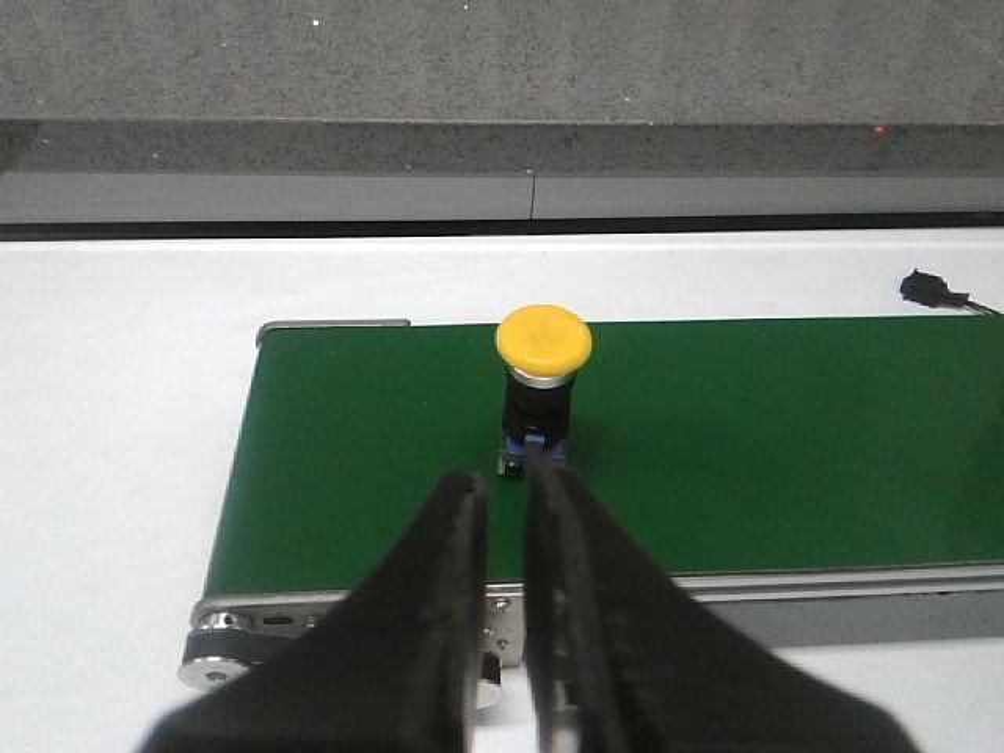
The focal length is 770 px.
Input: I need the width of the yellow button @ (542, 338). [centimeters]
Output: Roughly 3.6 cm
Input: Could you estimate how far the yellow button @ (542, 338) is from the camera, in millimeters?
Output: Roughly 291 mm
